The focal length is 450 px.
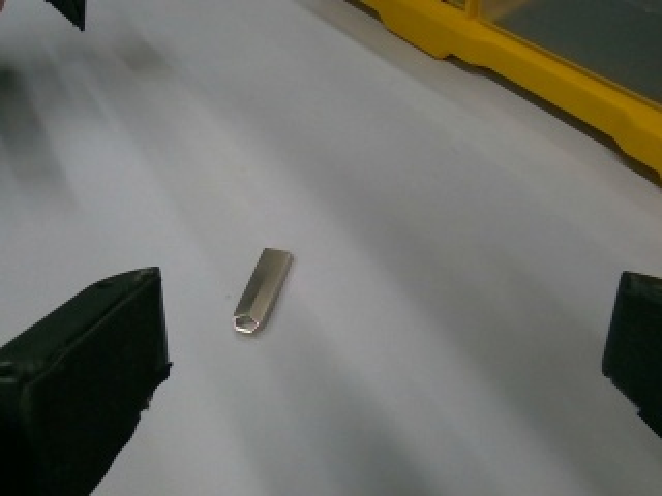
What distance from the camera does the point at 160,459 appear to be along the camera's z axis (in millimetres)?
148

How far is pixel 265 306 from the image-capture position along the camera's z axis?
0.17m

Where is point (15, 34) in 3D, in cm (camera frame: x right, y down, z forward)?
(-24.2, -16.4, 34.7)

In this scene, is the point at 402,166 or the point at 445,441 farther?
the point at 402,166

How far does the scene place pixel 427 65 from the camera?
0.26 metres

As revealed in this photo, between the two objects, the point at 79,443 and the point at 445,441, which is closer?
the point at 79,443

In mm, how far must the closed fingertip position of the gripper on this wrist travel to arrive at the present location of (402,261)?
73

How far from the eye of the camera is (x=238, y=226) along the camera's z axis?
0.20 meters

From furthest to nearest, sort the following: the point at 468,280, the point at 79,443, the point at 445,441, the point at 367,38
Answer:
the point at 367,38
the point at 468,280
the point at 445,441
the point at 79,443

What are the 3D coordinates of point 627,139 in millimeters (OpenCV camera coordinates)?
(128, -47, 190)

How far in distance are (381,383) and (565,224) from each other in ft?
0.34

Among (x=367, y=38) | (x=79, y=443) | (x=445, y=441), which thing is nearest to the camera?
(x=79, y=443)

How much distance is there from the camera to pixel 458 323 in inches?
6.45

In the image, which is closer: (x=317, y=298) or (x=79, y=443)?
(x=79, y=443)

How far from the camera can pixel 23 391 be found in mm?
54

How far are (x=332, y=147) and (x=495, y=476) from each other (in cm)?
16.1

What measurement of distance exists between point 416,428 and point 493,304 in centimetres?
5.5

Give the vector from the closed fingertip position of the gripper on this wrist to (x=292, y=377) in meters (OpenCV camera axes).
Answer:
(-0.024, 0.039, 0.047)

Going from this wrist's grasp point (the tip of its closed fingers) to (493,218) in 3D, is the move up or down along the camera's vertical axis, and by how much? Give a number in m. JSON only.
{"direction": "up", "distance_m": 0.019}

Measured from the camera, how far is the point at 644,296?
0.250 feet

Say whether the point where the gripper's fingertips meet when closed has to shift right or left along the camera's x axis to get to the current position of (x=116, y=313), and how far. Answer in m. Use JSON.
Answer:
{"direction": "left", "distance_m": 0.044}

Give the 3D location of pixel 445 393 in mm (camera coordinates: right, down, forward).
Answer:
(38, 49, 149)

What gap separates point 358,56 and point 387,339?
189 millimetres

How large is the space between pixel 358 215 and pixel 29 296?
0.15 meters

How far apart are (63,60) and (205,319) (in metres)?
0.25

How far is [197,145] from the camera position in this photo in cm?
24.3

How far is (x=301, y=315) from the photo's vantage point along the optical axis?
0.571 ft
